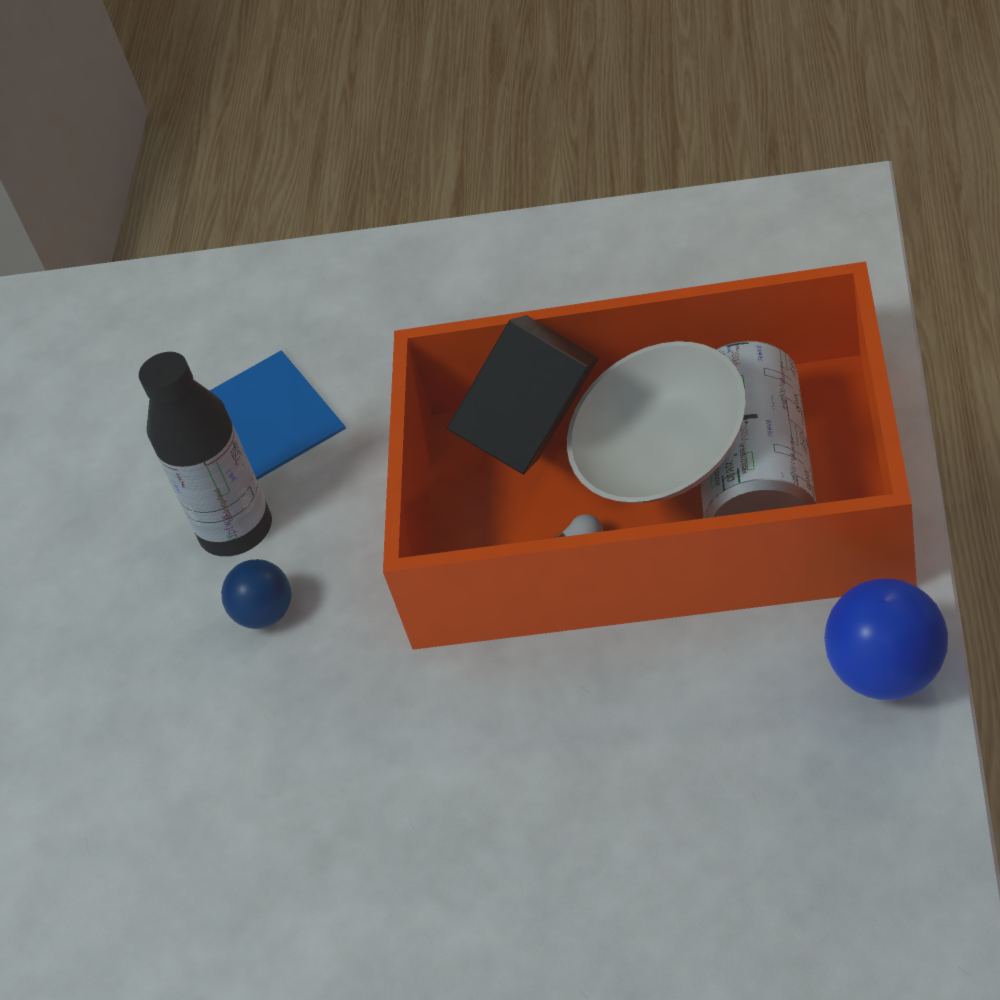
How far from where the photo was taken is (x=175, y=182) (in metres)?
2.99

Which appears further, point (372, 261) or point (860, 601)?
point (372, 261)

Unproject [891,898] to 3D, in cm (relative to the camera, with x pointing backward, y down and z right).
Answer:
(-101.7, 20.5, 20.2)

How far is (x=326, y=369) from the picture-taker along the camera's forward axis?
1364 mm

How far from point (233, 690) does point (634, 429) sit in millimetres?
289

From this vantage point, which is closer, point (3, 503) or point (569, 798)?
point (569, 798)

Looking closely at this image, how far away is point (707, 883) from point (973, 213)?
5.728ft

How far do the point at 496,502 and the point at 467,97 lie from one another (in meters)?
1.85

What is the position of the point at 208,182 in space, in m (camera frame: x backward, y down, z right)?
(-2.978, -0.479, -0.440)

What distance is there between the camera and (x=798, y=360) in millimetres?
1272

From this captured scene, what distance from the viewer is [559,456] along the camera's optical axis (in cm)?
126.3

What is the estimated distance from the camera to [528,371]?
115.5 cm

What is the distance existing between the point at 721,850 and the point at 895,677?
0.13 meters

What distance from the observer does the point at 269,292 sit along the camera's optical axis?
4.689ft

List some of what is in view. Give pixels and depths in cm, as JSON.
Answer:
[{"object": "bottle", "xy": [203, 458], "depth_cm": 120.0}, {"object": "box", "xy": [522, 393], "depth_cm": 115.7}]

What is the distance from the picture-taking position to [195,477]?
47.61 inches

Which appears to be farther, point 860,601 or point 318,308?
point 318,308

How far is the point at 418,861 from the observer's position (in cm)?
108.8
